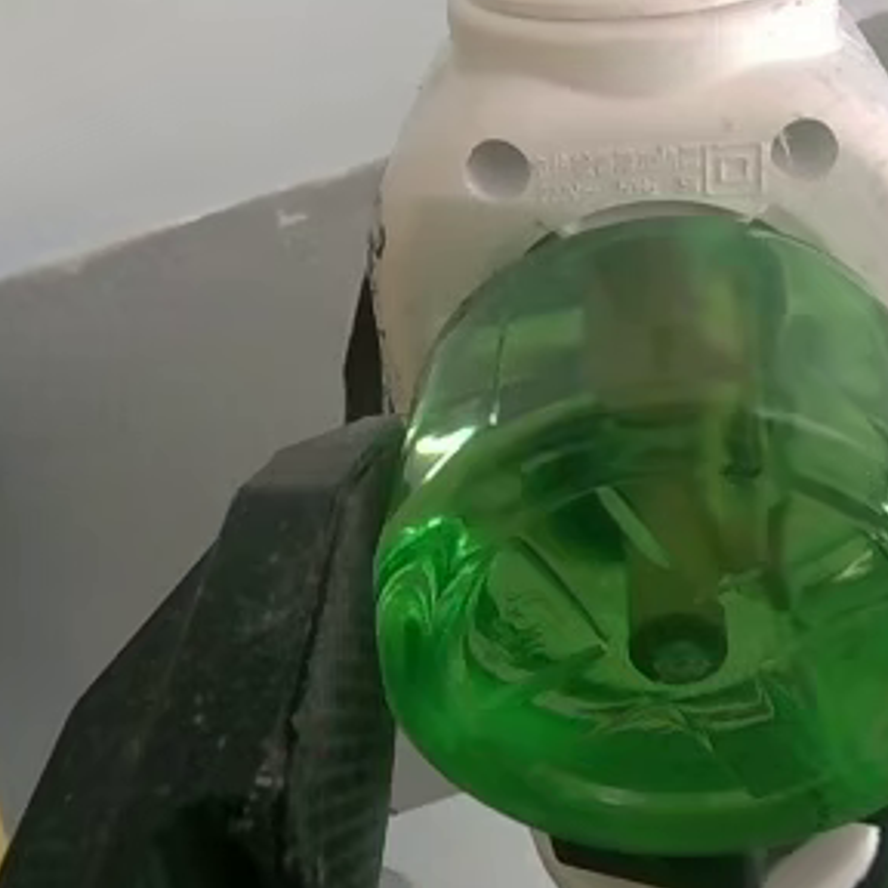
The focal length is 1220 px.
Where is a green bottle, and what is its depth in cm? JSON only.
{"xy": [689, 608], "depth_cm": 8.0}
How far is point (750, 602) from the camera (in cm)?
7.9
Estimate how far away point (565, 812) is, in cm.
8.5
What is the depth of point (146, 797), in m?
0.061
